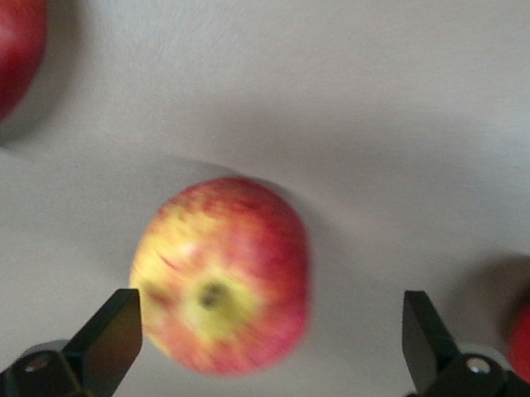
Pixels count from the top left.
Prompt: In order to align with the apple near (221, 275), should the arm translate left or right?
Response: left

